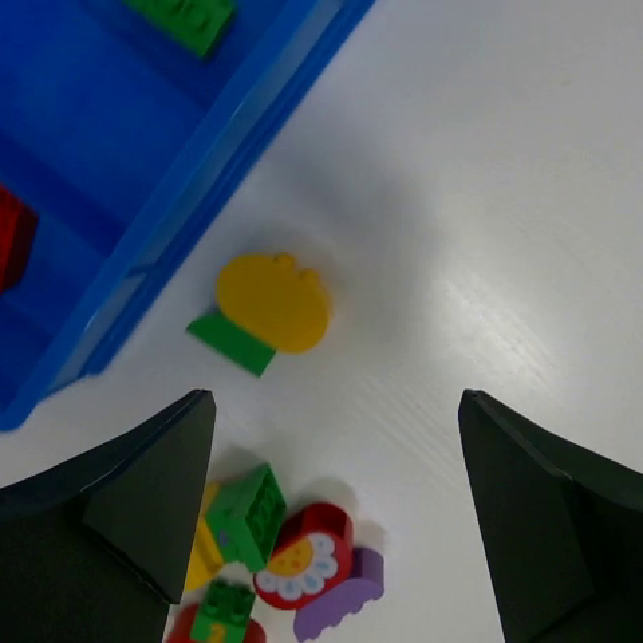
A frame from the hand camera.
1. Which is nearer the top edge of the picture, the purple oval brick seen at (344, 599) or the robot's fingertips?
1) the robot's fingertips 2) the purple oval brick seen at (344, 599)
1) the robot's fingertips
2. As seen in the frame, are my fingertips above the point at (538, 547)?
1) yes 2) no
1) yes
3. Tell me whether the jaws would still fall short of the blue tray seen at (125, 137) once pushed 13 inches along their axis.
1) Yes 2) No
2) No
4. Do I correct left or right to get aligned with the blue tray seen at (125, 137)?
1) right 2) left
2) left
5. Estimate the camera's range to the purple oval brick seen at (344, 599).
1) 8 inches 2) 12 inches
2) 12 inches
